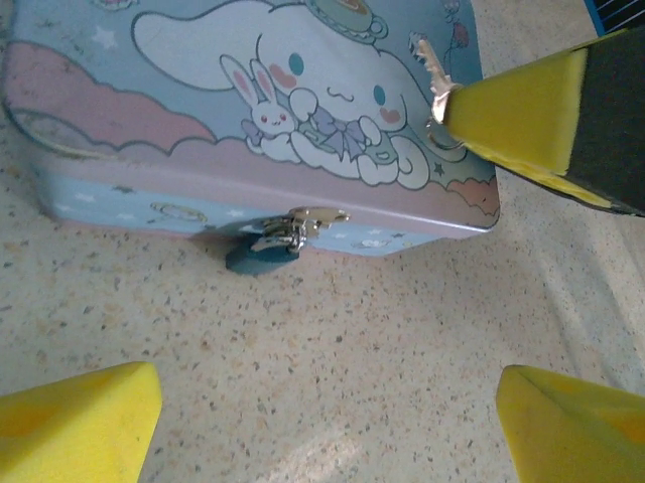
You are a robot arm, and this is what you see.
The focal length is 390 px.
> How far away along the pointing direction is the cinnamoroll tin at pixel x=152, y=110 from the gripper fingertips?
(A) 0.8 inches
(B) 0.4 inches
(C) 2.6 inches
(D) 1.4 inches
D
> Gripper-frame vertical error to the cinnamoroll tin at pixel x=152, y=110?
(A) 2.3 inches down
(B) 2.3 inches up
B
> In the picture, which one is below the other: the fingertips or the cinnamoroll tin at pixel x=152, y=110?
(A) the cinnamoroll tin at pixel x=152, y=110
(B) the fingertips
B
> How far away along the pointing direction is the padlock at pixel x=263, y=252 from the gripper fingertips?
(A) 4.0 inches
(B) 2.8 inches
B
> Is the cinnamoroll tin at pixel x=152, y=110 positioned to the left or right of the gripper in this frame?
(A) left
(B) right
A
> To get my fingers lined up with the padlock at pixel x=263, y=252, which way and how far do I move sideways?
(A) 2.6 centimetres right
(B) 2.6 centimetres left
B
